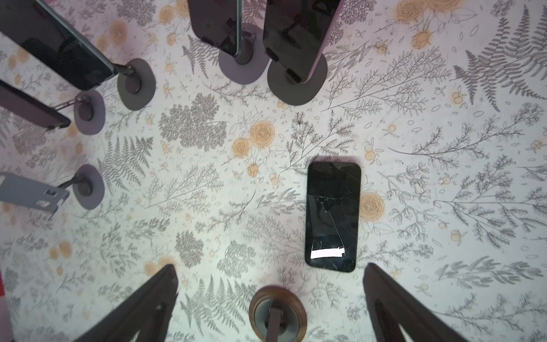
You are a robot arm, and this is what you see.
Quick sanity check: the spot at (171, 326) more than 20 centimetres out from the camera? True or false?
Answer:
True.
How far is the spot at (145, 61) from me, looking through this camera? Roughly is fine. Reply in plain English.
Answer:
The spot at (145, 61) lies at roughly 34 centimetres from the camera.
If I'm looking through this camera, how far away is the spot at (232, 97)? Roughly is fine. Reply in plain English.
Answer:
The spot at (232, 97) lies at roughly 31 centimetres from the camera.
What's the distance between the spot at (171, 326) and the spot at (145, 61)? Roughly is fine. Reply in plain English.
Answer:
The segment joining the spot at (171, 326) and the spot at (145, 61) has a length of 46 centimetres.
Which sits further from the lens, the spot at (113, 104) or the spot at (235, 135)? Reply in plain English.
Answer:
Of the spot at (235, 135) and the spot at (113, 104), the one sitting further away is the spot at (113, 104).
